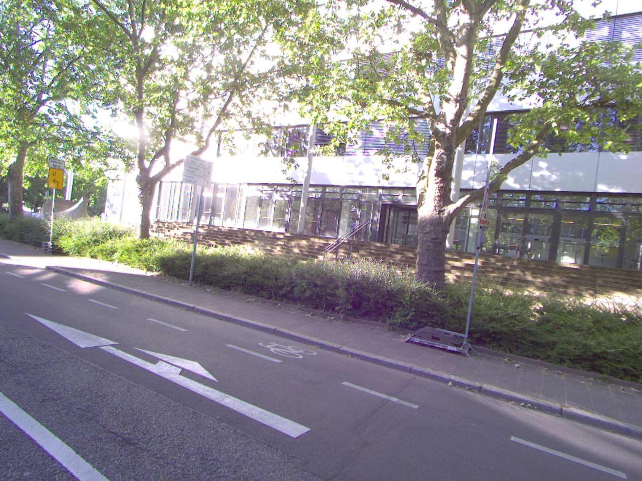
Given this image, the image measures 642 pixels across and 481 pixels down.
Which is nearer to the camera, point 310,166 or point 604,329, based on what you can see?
point 604,329

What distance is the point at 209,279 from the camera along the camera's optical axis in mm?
11145

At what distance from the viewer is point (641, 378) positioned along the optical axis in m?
6.44

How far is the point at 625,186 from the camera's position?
1712cm

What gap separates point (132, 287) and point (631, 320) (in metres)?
11.0

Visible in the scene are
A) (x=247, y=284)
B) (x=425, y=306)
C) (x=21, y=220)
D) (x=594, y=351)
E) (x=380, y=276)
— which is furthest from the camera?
(x=21, y=220)

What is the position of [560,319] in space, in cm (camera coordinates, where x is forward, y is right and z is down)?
(770, 458, 146)

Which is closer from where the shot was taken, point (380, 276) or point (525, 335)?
point (525, 335)

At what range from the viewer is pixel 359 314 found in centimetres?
877

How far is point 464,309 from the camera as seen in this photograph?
8136 mm

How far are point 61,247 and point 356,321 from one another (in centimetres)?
1222

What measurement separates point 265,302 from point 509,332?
5570 millimetres

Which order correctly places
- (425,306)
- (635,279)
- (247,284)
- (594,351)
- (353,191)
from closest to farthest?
(594,351) → (425,306) → (247,284) → (635,279) → (353,191)

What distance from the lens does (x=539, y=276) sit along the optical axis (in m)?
14.0

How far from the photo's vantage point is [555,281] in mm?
13415

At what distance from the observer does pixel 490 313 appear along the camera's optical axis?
779 cm

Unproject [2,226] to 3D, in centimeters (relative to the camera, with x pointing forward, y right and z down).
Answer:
(1814, -1496, -63)

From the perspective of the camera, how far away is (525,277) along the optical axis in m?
13.9

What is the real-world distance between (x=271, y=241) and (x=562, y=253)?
593 inches

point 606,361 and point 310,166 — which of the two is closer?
point 606,361

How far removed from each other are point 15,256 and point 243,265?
872 cm

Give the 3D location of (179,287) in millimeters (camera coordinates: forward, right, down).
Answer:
(10958, -3962, 1258)

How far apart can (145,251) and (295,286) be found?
20.6 feet
